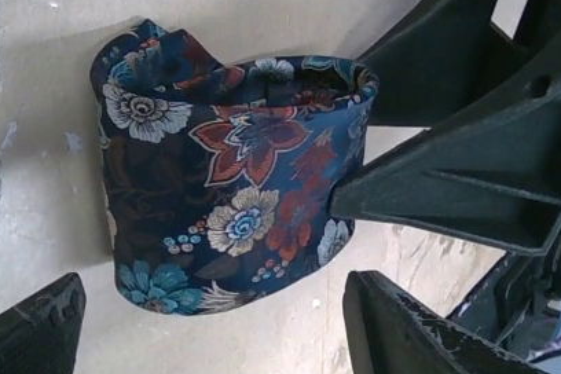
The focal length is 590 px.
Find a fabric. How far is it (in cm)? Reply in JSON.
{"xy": [233, 139], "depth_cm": 16.6}
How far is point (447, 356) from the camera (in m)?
0.092
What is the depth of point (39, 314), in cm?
11.6
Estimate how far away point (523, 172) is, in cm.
20.6
